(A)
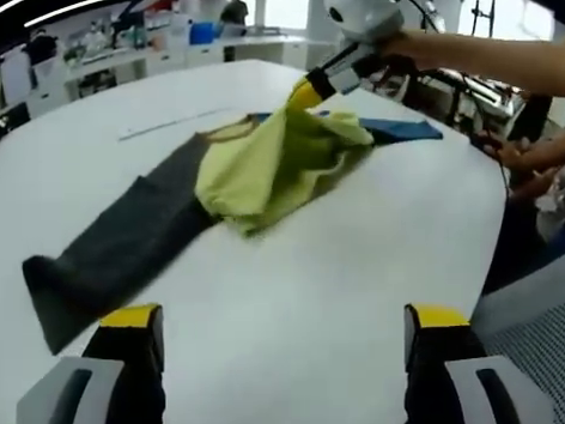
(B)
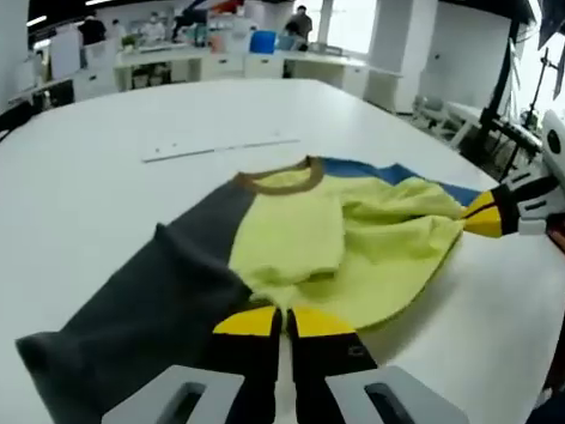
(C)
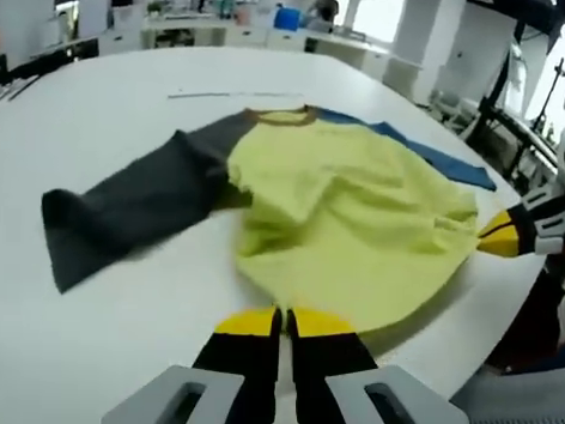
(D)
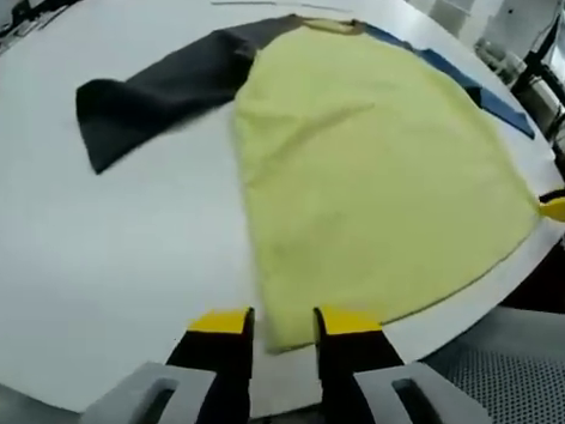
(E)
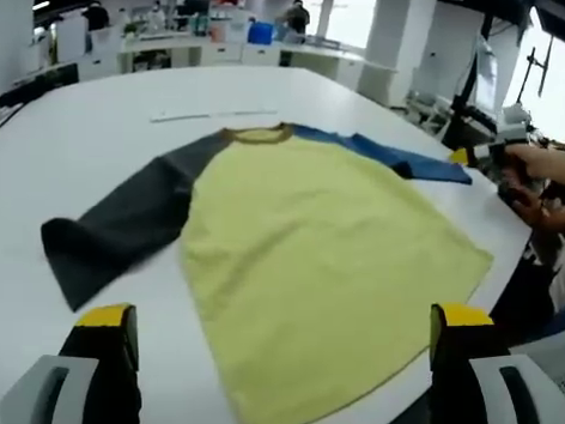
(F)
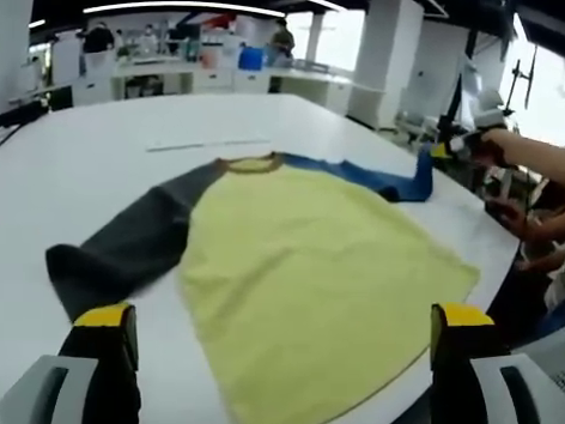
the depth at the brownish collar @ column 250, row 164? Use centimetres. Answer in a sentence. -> From the viewpoint of this photo, the brownish collar @ column 250, row 164 is 46.6 centimetres away.
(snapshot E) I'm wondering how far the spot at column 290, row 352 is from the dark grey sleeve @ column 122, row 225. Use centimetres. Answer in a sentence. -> Measured in 3D, the distance from the dark grey sleeve @ column 122, row 225 to the spot at column 290, row 352 is 20.5 centimetres.
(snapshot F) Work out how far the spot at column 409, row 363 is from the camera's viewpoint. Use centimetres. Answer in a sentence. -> From the look of it, the spot at column 409, row 363 is 19.0 centimetres from the camera.
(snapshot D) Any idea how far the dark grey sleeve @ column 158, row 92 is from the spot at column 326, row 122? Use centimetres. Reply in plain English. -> Straight-line distance, the dark grey sleeve @ column 158, row 92 to the spot at column 326, row 122: 15.4 centimetres.
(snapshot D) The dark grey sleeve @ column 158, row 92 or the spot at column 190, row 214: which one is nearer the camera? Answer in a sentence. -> Depth-wise, of the dark grey sleeve @ column 158, row 92 and the spot at column 190, row 214, the nearer is the spot at column 190, row 214.
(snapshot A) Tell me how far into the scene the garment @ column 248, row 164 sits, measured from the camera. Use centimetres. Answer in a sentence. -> The depth at the garment @ column 248, row 164 is 29.1 centimetres.
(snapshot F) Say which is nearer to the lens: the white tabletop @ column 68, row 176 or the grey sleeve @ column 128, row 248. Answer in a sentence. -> Between the white tabletop @ column 68, row 176 and the grey sleeve @ column 128, row 248, the one closer to the camera is the grey sleeve.
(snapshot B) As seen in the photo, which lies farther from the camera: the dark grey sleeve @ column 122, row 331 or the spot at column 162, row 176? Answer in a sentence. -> Depth comparison of the dark grey sleeve @ column 122, row 331 and the spot at column 162, row 176: the farther is the spot at column 162, row 176.
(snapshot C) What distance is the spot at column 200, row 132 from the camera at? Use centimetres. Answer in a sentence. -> The spot at column 200, row 132 is at a depth of 33.1 centimetres.
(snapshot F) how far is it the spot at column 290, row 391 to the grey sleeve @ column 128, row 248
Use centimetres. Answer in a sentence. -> Taking depth into account, the spot at column 290, row 391 and the grey sleeve @ column 128, row 248 are 22.2 centimetres apart.
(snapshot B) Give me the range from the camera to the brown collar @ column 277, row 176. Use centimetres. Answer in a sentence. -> Relative to the camera, the brown collar @ column 277, row 176 sits at a depth of 35.3 centimetres.
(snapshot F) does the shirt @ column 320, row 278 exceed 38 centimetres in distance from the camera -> no
